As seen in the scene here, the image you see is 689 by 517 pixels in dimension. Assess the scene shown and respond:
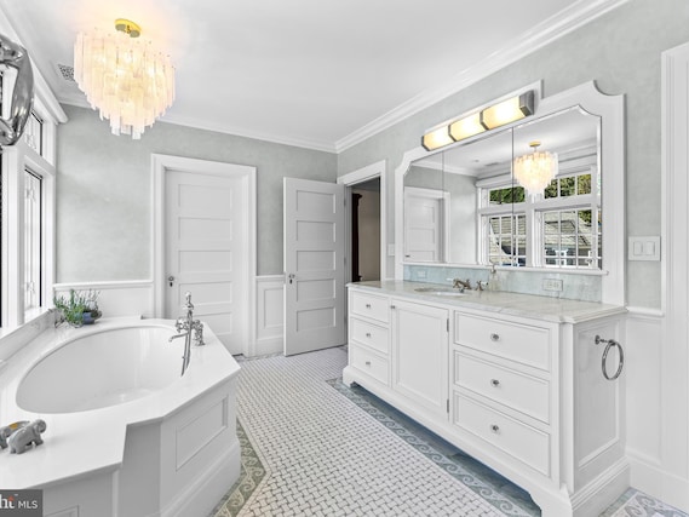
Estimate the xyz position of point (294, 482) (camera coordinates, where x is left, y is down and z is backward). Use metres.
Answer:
(0.25, 1.13, -1.79)

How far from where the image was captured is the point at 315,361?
12.2 ft

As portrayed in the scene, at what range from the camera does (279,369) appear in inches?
136

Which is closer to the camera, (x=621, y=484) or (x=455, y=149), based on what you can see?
(x=621, y=484)

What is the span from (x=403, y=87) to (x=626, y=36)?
1.47 m

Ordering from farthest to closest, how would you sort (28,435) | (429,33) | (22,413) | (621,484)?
(429,33) > (621,484) > (22,413) > (28,435)

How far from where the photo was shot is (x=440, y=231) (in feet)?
9.53

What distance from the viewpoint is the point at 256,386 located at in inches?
119

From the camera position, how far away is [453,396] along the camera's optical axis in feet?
6.53

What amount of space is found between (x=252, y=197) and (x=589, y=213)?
3.06m

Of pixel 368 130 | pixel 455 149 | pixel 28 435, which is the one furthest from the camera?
pixel 368 130

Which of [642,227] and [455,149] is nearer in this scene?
[642,227]

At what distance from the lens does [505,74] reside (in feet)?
7.74

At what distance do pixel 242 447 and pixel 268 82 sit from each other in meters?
2.61

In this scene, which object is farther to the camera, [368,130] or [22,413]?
[368,130]

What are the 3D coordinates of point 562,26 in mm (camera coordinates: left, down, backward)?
(-1239, -1321, -2000)

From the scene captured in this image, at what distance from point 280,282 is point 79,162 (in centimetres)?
217

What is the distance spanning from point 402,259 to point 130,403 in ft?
8.04

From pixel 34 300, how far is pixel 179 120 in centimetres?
202

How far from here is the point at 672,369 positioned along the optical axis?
1627 millimetres

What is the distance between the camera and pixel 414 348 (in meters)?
2.28

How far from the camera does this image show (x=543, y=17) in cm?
200

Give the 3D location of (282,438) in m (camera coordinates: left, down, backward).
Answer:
(0.38, 1.12, -2.19)
